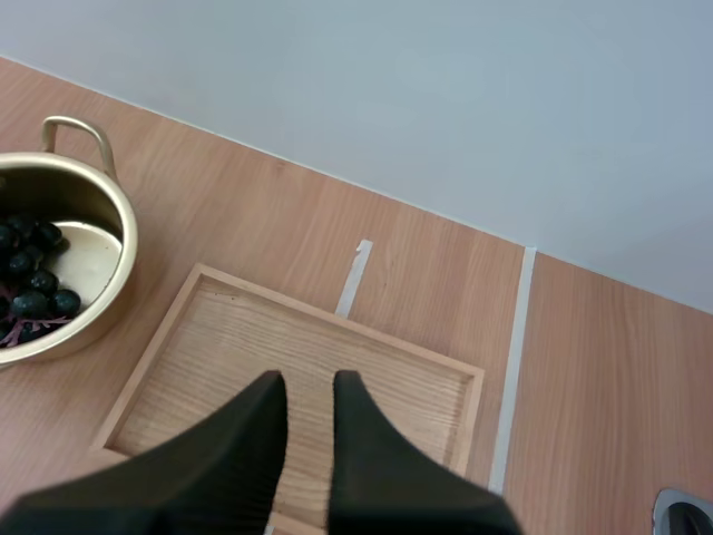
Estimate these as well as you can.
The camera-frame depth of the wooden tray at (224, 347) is three hundred fifty-four millimetres.
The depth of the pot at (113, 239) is three hundred seventy-seven millimetres.
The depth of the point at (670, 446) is three hundred eighty-four millimetres.
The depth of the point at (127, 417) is three hundred twenty millimetres.
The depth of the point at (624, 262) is four hundred twenty-five millimetres.
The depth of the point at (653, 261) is four hundred ten millimetres.
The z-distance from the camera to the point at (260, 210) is four hundred twenty-two millimetres.
